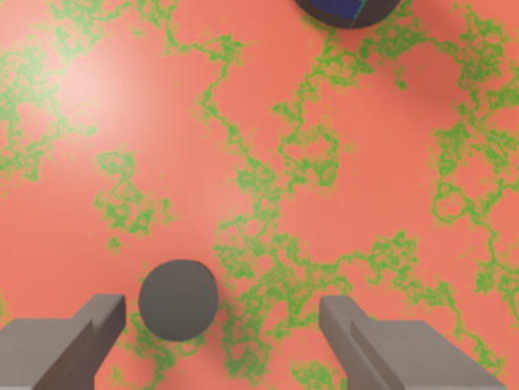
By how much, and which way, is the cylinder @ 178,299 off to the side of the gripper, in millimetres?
15mm to the left.

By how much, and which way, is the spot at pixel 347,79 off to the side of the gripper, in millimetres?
72mm to the right.

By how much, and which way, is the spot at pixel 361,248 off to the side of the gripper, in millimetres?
73mm to the right.

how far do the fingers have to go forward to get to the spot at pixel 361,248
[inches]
1.4in.

